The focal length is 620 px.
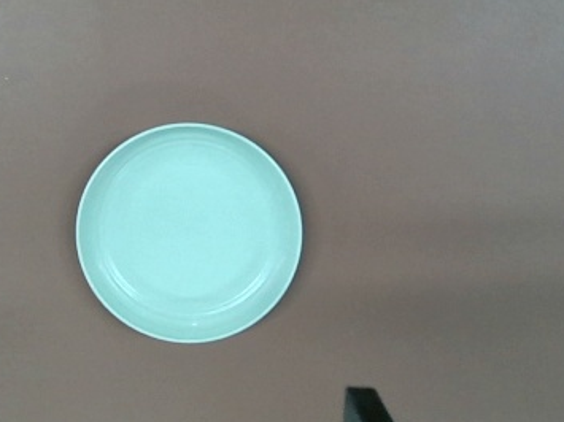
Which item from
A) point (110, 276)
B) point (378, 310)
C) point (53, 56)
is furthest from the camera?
point (378, 310)

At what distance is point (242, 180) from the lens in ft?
1.80

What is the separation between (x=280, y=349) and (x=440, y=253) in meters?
0.17

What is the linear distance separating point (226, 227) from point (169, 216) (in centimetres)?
5.3

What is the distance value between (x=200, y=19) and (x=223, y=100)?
0.240 ft

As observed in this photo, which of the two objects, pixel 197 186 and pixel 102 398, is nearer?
pixel 197 186

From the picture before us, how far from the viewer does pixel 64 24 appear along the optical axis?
20.16 inches

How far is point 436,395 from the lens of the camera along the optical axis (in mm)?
617

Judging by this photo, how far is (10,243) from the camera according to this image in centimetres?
54.5

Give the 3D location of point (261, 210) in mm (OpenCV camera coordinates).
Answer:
(-20, -1, 556)

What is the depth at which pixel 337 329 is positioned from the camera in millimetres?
594

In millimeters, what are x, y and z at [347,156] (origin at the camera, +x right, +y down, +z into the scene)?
(57, -50, 562)

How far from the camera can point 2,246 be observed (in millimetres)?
545

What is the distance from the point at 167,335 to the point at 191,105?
0.688 ft

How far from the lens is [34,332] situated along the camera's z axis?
56.4 centimetres

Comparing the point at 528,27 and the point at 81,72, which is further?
the point at 528,27

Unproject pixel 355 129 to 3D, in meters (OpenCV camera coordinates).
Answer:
(0.064, -0.074, 0.558)

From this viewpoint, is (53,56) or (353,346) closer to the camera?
(53,56)

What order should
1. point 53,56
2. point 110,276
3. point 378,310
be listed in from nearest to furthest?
point 53,56 → point 110,276 → point 378,310

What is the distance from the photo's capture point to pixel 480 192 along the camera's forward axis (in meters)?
0.58

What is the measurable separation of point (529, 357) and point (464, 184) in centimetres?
18.1

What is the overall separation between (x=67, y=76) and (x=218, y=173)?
15.9cm

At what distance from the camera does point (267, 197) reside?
55.2 centimetres
